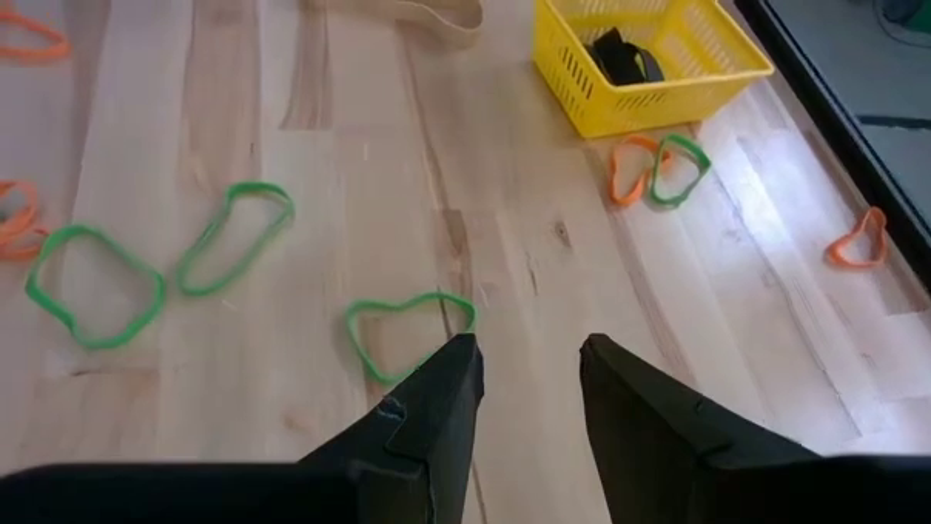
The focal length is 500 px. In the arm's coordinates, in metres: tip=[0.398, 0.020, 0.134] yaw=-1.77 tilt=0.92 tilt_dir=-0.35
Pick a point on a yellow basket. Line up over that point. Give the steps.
Yellow basket: pixel (711, 60)
Spot straight below the gripper: (452, 472)
Error right in the image ~ 0.187 m
Error up in the image ~ 0.307 m
Image right, in the arm's axes = (cos(yaw), sin(yaw)) = (cos(-1.77), sin(-1.77)) = (-0.198, -0.980)
Image up, in the arm's axes = (-sin(yaw), cos(yaw)) = (0.980, -0.198)
Move = error right * image right + error up * image up = 0.187 * (-0.198, -0.980) + 0.307 * (0.980, -0.198) = (0.264, -0.244) m
New position = tip + move = (0.398, 0.020) + (0.264, -0.244) = (0.662, -0.224) m
Distance to move = sqrt(0.264**2 + (-0.244)**2) = 0.359 m
Lined up before the move (within 0.02 m)? 0.359 >= 0.02, so no
